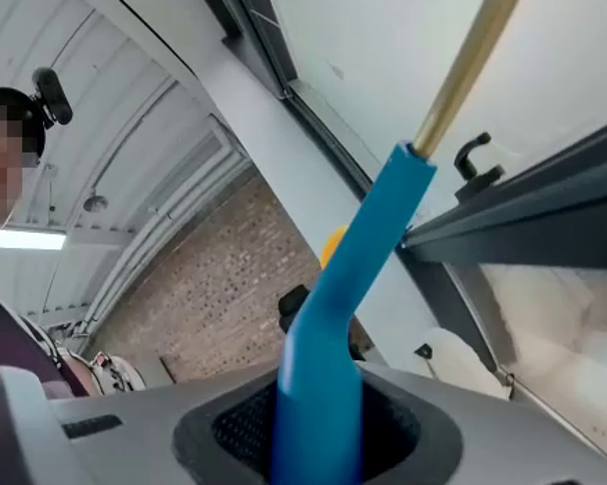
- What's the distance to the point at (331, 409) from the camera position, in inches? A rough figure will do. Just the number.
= 3
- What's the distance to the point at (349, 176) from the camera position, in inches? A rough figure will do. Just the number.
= 29
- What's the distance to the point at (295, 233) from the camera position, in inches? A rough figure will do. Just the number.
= 78
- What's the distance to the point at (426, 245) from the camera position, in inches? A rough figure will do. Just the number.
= 20
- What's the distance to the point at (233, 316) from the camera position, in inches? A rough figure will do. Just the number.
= 81
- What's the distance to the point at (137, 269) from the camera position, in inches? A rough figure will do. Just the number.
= 89
